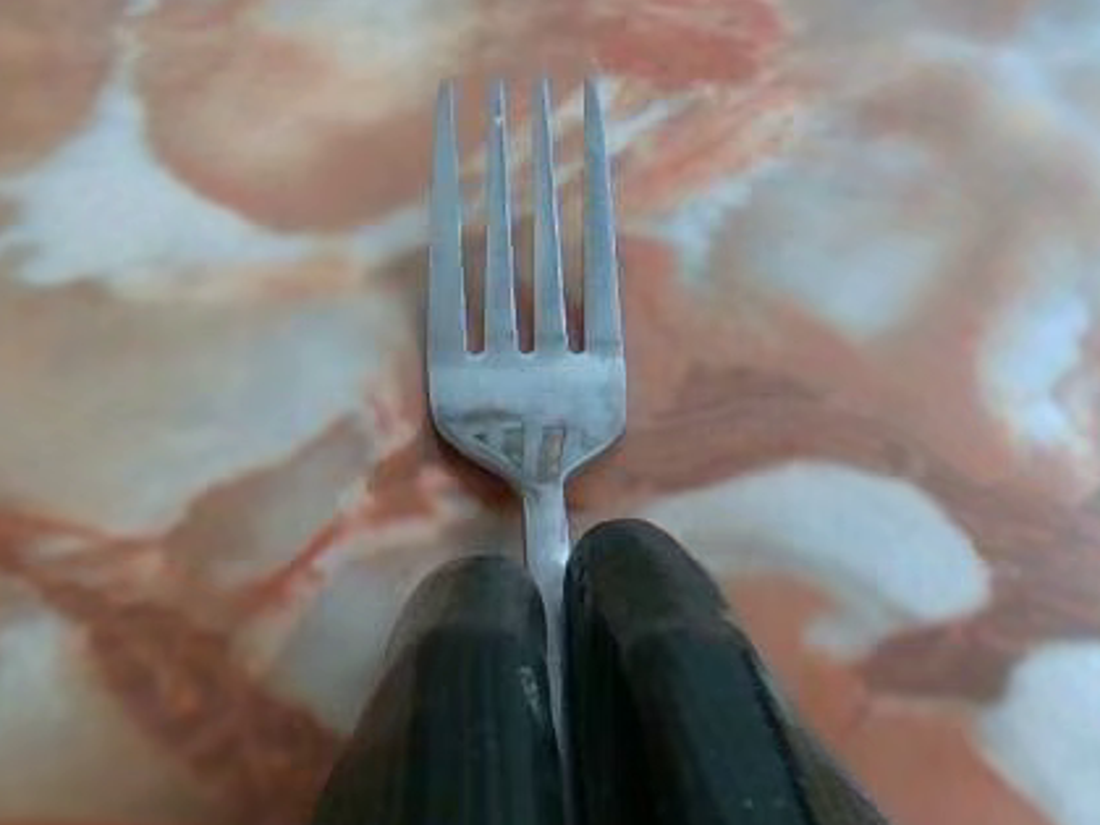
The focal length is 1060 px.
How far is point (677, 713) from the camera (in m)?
0.069
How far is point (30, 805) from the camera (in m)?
0.102
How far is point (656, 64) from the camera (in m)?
0.169
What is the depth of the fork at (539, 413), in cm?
12.8
